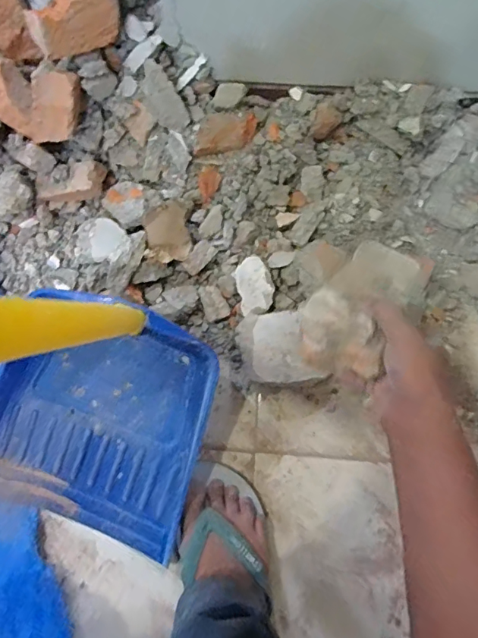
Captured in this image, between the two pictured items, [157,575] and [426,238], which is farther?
[426,238]

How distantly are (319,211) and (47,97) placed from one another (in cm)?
37.1

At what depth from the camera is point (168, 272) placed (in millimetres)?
630

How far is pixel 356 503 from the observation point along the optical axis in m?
0.62

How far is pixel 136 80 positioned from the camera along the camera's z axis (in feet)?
1.87

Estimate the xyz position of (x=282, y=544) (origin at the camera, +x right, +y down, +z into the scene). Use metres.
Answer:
(0.052, 0.276, 0.607)

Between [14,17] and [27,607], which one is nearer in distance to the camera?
[14,17]

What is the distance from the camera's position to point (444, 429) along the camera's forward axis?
1.296 feet

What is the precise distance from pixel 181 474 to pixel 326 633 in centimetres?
25.4

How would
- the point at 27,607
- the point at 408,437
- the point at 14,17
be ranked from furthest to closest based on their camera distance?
1. the point at 27,607
2. the point at 14,17
3. the point at 408,437

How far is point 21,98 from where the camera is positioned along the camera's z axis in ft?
1.68

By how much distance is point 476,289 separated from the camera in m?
0.65

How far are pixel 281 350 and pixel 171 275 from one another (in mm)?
181

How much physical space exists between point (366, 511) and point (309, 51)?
573mm

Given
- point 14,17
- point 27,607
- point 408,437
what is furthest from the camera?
point 27,607

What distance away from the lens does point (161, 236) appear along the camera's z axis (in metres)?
0.61

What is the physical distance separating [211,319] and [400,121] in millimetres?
345

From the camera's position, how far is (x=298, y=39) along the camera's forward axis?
561mm

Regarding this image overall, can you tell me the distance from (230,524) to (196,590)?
0.08 metres

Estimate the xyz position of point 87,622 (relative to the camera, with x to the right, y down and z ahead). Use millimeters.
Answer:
(-185, 367, 585)

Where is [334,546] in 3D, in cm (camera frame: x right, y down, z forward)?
(11.6, 28.1, 61.6)

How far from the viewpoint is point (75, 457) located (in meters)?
0.59
